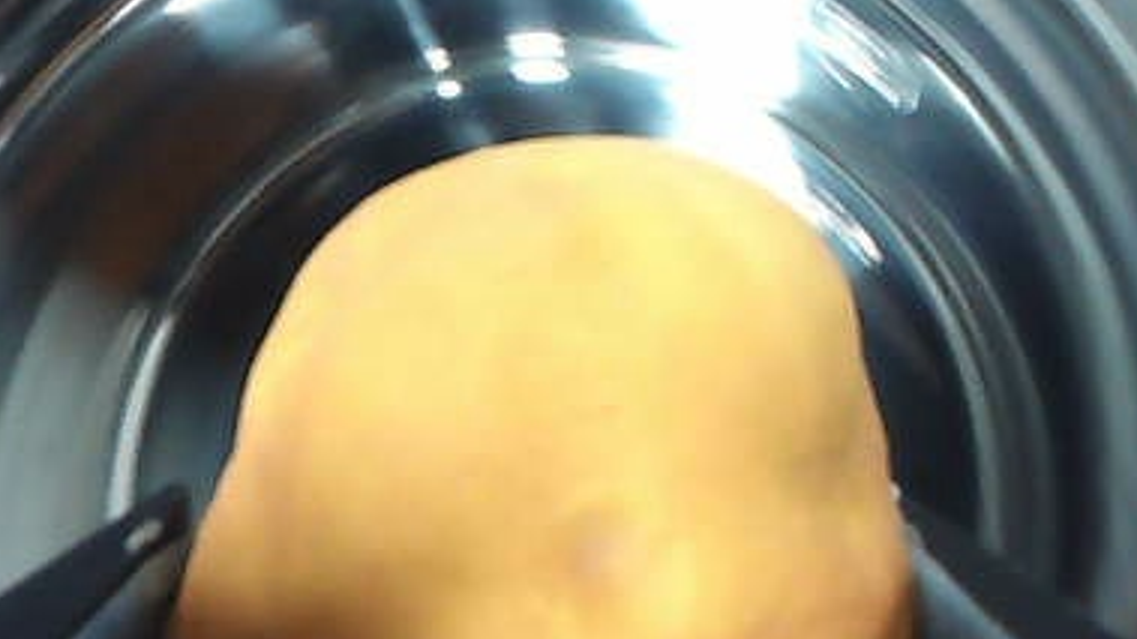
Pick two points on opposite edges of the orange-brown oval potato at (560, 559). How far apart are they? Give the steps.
Real size ~ 5.8 cm
Opposite edges: (193, 559), (907, 559)
Size in the image = 907 - 193 = 714 px
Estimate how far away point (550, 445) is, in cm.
9.5
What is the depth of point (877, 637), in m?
0.104
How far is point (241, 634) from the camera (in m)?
0.099
